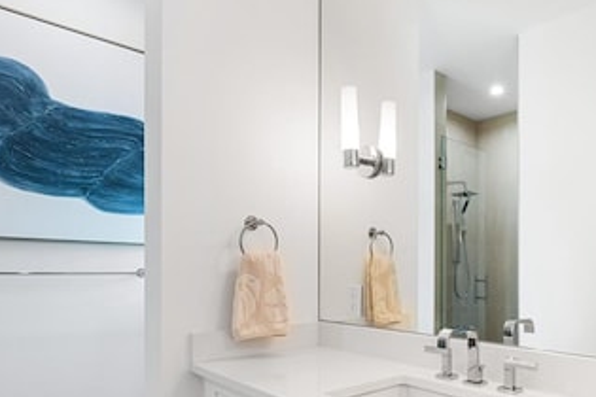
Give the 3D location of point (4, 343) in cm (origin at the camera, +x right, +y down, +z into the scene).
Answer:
(-123, 63, 211)

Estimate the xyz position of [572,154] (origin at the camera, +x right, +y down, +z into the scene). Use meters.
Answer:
(0.71, -0.11, 1.20)

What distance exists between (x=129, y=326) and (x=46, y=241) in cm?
55

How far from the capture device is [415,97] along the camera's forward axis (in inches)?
66.2

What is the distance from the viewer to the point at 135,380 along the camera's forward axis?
2.40 meters

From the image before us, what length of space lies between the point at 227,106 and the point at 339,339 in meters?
0.91

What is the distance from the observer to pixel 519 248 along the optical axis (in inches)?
50.4

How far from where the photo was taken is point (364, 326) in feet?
5.51

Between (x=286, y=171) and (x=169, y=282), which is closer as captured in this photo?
(x=169, y=282)

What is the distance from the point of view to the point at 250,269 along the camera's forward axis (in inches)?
63.2

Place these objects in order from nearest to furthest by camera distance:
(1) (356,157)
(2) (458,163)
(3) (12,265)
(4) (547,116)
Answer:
(4) (547,116) < (2) (458,163) < (1) (356,157) < (3) (12,265)

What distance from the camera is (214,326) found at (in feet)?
5.20

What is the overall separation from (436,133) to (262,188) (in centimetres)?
63

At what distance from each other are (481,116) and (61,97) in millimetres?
1866

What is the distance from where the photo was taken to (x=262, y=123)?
1797 millimetres

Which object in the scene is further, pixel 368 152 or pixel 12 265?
pixel 12 265

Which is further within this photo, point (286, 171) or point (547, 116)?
point (286, 171)

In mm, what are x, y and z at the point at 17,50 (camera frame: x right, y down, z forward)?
(-1169, -602, 2299)

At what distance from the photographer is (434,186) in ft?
5.21

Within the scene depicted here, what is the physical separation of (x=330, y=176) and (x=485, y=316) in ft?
2.72

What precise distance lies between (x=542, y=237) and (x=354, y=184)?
761mm

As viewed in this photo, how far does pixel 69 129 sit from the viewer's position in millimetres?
2379

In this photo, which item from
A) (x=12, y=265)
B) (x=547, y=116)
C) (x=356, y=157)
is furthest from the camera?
(x=12, y=265)
